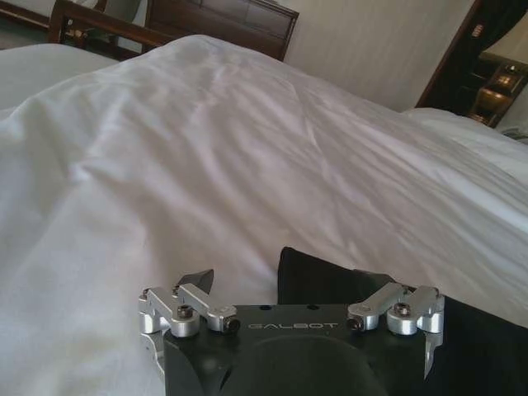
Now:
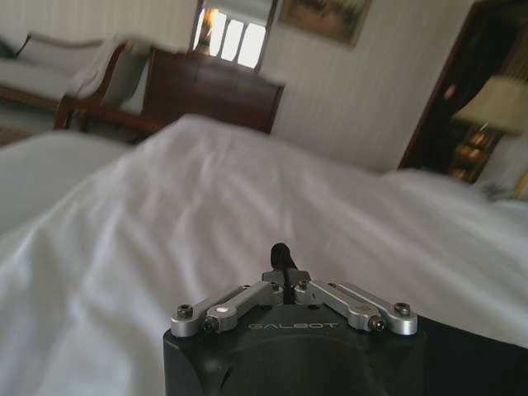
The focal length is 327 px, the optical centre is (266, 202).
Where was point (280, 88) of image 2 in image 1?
[293, 17]
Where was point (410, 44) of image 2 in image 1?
out of view
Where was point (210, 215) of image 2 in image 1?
[226, 115]
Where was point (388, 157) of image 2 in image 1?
[402, 103]
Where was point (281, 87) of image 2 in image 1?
[295, 15]
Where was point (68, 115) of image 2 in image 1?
[62, 25]
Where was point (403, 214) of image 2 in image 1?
[427, 143]
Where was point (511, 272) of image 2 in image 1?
out of view
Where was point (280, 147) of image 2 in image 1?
[296, 71]
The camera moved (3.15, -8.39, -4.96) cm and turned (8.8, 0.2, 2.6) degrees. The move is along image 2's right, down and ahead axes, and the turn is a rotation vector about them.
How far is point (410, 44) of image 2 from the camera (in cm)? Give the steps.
In image 1: out of view, so can't triangulate
Depth by eye ~ 324.1 cm
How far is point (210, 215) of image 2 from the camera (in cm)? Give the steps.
In image 1: (226, 115)
Lens distortion: small
Corrected for the turn = (226, 115) rotated by (-8.8, -0.2, -2.6) degrees = (223, 169)
Parallax in y = 169 - 215 = -46 px
Pixels from centre = 169 - 202 = -33 px
Depth = (focal length * move down - pixels from centre * move ahead) / parallax = (327 * (-8.39) - (-33) * (-4.96)) / (-46) = (-2743.53 - 163.68) / (-46) = -2907.21 / (-46) = 63.2 cm
